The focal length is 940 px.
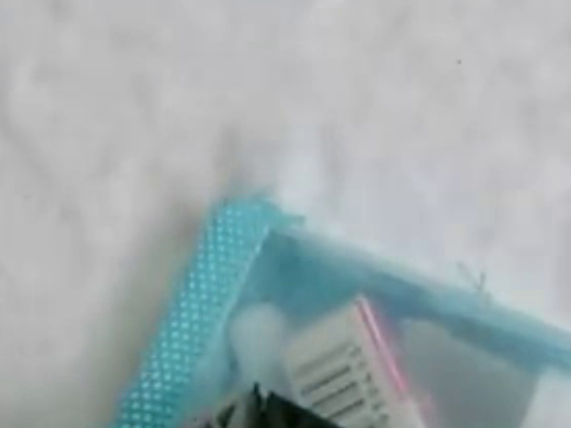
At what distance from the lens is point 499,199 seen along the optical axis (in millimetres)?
161

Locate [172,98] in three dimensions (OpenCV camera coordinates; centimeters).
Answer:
(-2.0, -2.1, 17.1)

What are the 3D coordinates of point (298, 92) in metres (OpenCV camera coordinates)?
(0.002, -0.022, 0.168)

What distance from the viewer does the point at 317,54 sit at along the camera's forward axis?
17.0 centimetres

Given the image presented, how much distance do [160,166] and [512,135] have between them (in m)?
0.062

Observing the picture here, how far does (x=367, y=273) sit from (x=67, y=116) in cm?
6.2

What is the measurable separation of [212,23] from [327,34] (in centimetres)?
2.1

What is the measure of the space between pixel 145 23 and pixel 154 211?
36mm

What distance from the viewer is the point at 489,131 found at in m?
0.164

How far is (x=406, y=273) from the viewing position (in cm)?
15.9

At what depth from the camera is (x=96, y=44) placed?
175 mm

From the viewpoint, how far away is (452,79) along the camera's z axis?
0.167 metres

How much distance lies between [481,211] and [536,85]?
2.5cm

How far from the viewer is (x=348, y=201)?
0.539 feet

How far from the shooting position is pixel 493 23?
6.60 inches

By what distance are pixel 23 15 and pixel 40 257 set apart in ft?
0.152

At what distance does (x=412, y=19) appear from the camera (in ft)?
0.553

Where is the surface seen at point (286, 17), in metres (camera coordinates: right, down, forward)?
(0.000, -0.036, 0.172)
